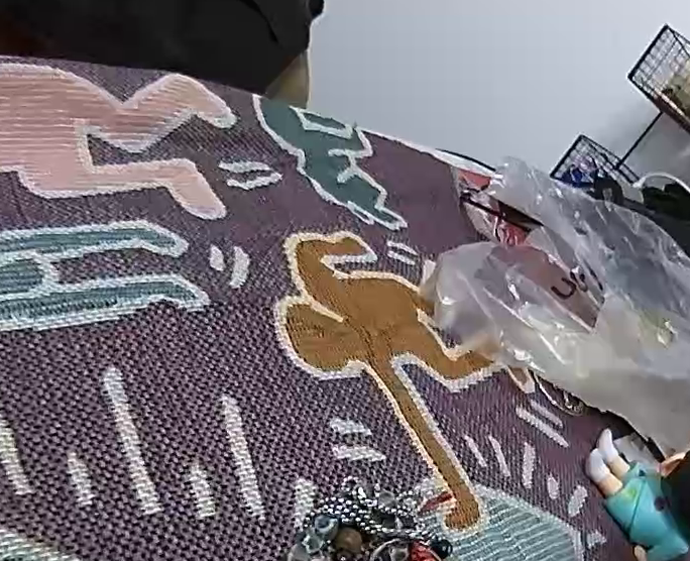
- point x=243, y=551 range from camera: 18.9 cm
- point x=585, y=342 depth value: 34.1 cm
- range to point x=328, y=188: 43.1 cm
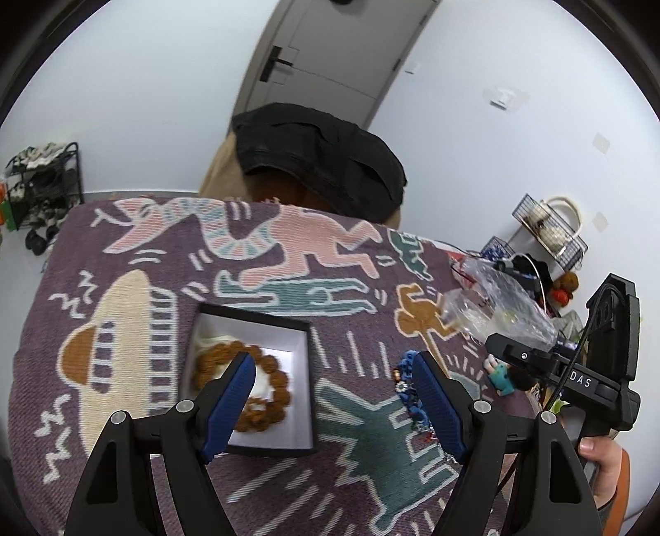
- point x=388, y=445 range from camera: 22.8 cm
- point x=117, y=228 depth value: 25.6 cm
- range to point x=378, y=479: 19.7 cm
